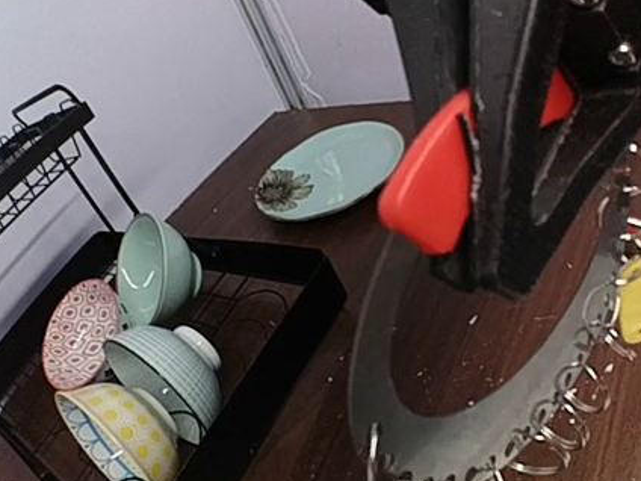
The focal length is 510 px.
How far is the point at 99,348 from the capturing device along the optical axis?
0.50m

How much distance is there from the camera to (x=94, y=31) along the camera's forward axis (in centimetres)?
63.2

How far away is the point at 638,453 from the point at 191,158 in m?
0.72

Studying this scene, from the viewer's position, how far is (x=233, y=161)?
2.653 feet

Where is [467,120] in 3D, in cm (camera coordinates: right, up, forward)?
(2.6, 2.2, 8.7)

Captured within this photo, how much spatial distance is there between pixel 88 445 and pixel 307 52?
2.334 feet

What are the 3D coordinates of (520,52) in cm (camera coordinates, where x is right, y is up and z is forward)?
(3.5, 3.3, 8.0)

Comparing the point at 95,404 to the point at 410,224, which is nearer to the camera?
the point at 410,224

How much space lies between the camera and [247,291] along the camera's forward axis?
504mm

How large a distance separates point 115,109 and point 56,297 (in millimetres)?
273

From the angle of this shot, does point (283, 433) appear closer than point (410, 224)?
No

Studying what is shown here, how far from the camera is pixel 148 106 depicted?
716 mm

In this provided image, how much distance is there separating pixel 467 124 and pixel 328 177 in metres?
0.55

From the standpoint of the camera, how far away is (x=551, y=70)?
84 millimetres

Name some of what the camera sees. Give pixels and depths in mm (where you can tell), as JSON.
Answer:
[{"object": "keyring", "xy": [478, 428]}, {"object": "teal plate", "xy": [327, 170], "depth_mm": 643}]

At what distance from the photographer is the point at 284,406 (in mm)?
398

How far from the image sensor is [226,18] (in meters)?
0.80

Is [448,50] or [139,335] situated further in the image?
[139,335]
